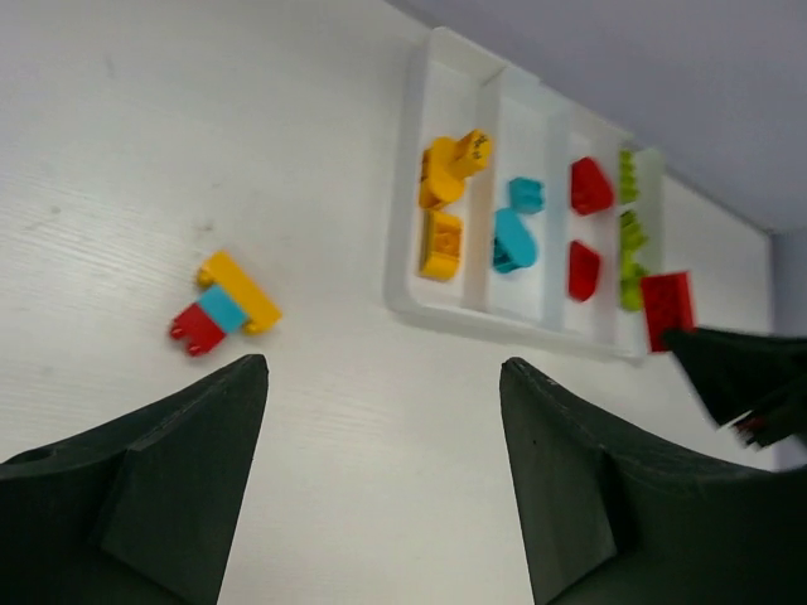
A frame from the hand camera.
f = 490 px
**Relative to my gripper, is the white tray at pixel (463, 88) on the left or the right?
(A) right (B) left**
A

**How much distance separates the camera from the white tray at pixel (463, 88)?
(A) 116 millimetres (B) 243 millimetres (C) 508 millimetres (D) 56 millimetres**
C

